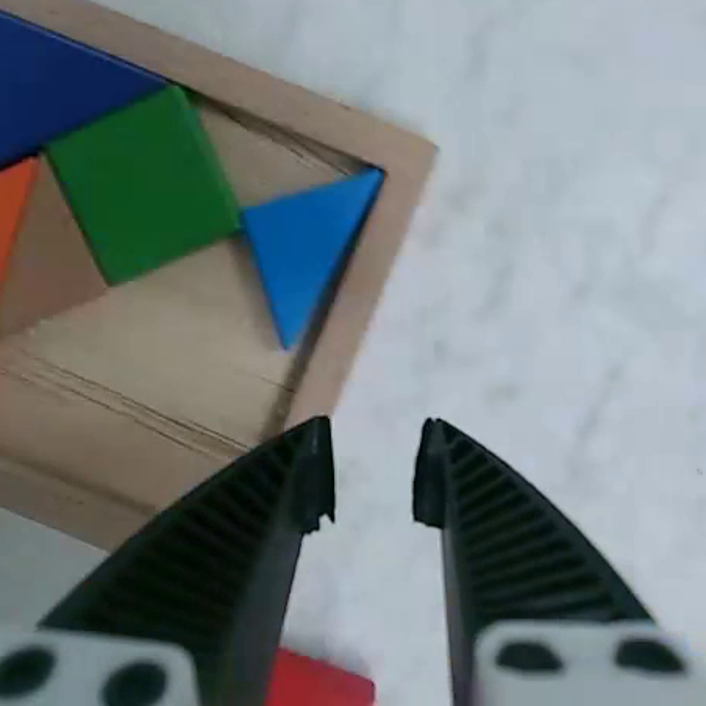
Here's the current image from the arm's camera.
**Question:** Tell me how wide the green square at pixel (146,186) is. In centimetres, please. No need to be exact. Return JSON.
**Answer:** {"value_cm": 4}

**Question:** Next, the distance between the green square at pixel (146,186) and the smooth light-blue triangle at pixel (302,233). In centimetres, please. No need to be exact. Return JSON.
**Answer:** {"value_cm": 4}

